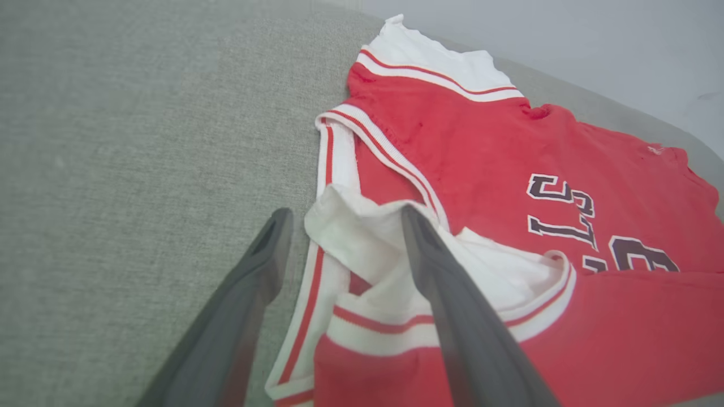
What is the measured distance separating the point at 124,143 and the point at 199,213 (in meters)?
0.059

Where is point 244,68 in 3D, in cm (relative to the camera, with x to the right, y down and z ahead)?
(-8.3, -8.9, 19.7)

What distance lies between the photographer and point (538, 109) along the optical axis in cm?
25.2

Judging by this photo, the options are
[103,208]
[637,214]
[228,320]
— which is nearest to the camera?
[228,320]

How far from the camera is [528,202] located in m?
0.200

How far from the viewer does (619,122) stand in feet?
1.101

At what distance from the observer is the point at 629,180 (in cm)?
25.8

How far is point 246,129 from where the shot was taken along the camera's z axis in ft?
0.553

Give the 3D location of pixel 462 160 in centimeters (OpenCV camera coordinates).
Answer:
(7.4, -2.4, 20.2)

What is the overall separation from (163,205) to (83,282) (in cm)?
4.3

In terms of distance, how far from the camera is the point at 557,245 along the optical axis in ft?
0.613

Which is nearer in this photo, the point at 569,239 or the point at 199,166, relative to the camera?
the point at 199,166

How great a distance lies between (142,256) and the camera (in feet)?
0.394

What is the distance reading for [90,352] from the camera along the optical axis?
10.0 cm

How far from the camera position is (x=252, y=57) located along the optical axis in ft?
0.677

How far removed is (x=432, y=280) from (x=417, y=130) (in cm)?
14.6

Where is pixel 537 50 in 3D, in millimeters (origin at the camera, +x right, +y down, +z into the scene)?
(325, -266, 505)

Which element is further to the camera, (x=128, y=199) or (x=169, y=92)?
(x=169, y=92)

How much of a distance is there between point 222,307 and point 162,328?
0.223 feet

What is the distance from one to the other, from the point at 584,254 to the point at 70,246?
28.9 cm

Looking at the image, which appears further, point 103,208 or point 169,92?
point 169,92

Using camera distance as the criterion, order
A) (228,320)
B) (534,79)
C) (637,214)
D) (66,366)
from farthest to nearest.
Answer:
(534,79), (637,214), (66,366), (228,320)

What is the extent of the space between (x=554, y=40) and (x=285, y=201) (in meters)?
0.586
